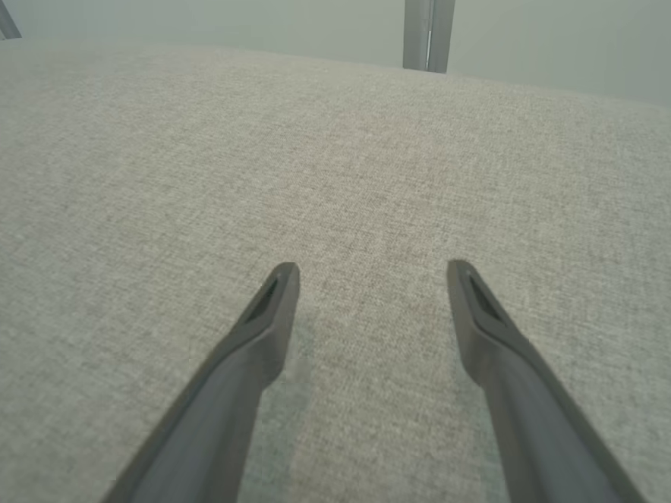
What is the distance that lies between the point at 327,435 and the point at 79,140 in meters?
0.21

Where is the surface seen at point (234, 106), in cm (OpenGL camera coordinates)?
(-6.1, 8.8, -22.9)

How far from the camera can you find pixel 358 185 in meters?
0.16

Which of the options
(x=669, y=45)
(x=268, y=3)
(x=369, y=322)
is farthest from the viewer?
(x=268, y=3)

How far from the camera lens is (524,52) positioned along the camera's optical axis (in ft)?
1.68

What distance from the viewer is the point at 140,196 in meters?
0.17

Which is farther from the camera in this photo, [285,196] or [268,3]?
[268,3]

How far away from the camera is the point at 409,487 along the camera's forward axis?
0.09m

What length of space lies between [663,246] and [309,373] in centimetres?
13.5

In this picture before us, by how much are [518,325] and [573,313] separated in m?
0.02

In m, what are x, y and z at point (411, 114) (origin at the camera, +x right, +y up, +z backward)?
(0.045, 0.080, -0.214)

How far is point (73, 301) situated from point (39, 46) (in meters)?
0.39

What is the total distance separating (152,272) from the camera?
136mm

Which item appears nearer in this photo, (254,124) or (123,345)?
(123,345)

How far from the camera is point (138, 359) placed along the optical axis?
114 millimetres

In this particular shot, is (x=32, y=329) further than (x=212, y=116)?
No

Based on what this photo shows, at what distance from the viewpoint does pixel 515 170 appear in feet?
0.54

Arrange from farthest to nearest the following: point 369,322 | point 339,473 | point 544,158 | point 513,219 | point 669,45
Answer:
point 669,45 > point 544,158 > point 513,219 > point 369,322 > point 339,473

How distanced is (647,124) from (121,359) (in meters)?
0.28

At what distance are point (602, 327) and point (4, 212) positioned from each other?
0.785ft

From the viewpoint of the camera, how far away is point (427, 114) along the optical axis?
0.21 metres

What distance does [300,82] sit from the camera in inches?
10.22

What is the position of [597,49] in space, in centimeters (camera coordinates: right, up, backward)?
(35.5, 27.4, -46.9)
